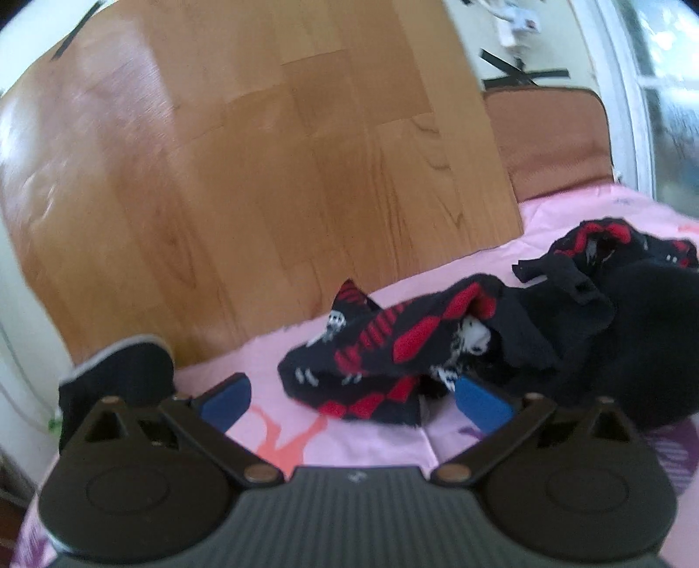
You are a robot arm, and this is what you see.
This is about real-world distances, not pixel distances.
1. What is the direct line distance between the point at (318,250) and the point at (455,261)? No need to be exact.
191mm
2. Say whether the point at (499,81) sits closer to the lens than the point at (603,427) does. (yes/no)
no
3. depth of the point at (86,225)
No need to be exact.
350mm
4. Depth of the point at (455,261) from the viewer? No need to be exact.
444mm
